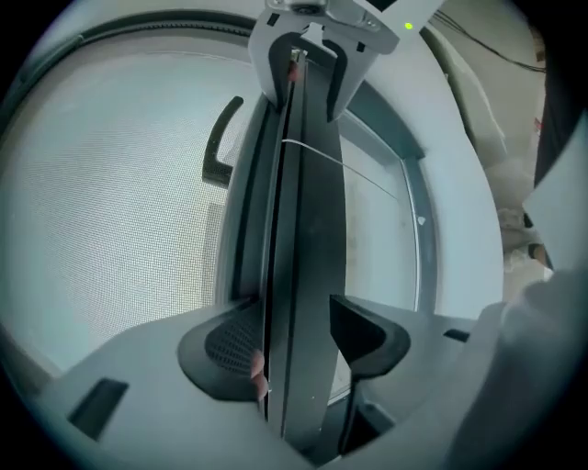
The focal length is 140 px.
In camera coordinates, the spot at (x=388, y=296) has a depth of thirty-six centimetres.
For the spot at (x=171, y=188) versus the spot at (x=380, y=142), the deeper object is the spot at (x=380, y=142).
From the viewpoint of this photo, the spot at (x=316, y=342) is eleven centimetres away.
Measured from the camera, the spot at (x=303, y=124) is thirteen centimetres away.
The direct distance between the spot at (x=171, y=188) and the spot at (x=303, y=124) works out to eighteen centimetres.
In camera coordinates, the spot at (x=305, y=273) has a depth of eleven centimetres.
